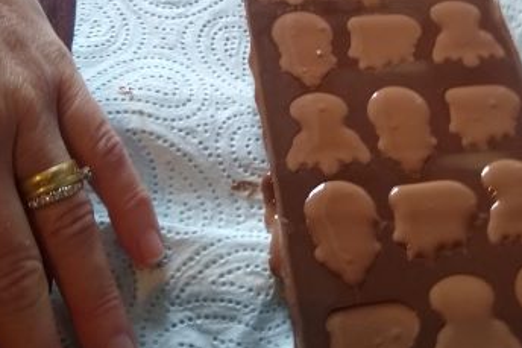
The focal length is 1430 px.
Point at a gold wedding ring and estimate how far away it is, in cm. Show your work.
Location: (53, 184)
Endpoints: (22, 196), (88, 169)
Size in pixels = sqrt((88 - 22)^2 + (196 - 169)^2) = 71 px
Physical size ≈ 2.3 cm
Depth = focal length * physical size / size in pixels = 1430 * 2.3 / 71 = 46.3 cm
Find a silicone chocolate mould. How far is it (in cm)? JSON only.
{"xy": [415, 189], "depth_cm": 47.7}
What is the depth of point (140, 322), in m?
0.46
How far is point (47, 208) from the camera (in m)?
0.46
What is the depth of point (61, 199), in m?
0.46
